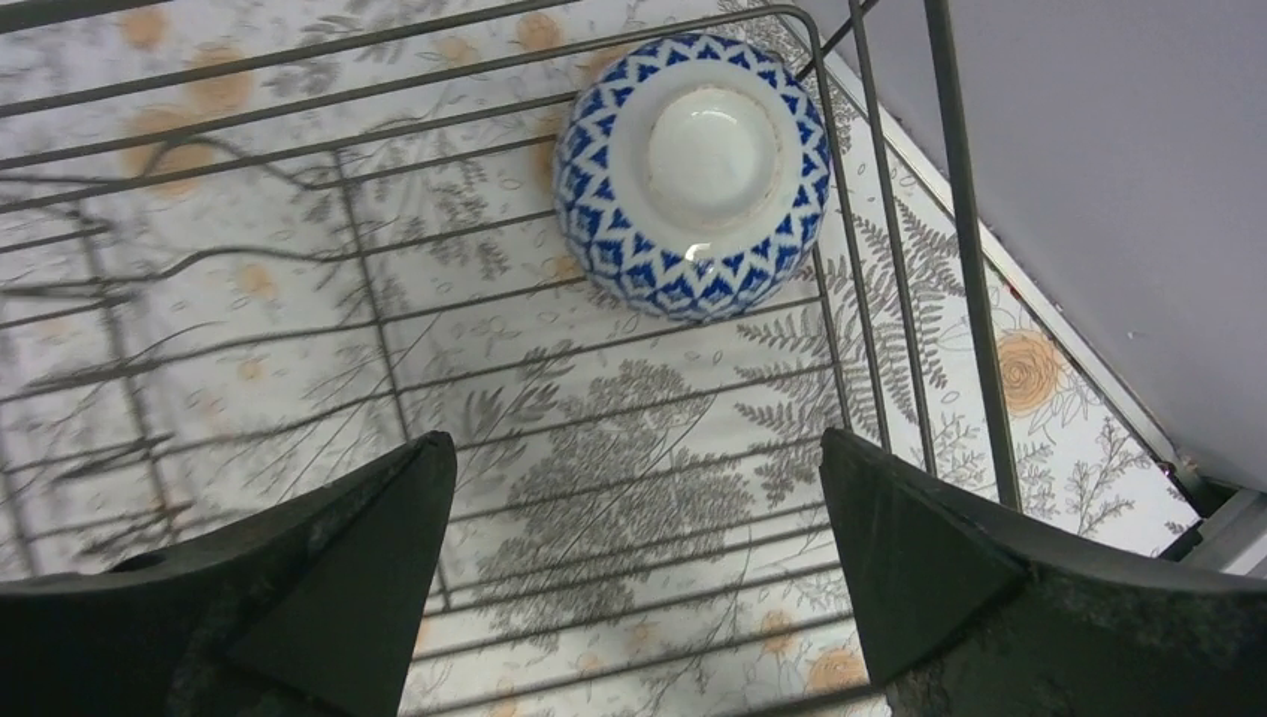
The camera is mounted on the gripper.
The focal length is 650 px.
[request] how wide would u say the blue-and-white patterned bowl located at column 692, row 157 is
A rough figure will do.
[reply] 10 centimetres
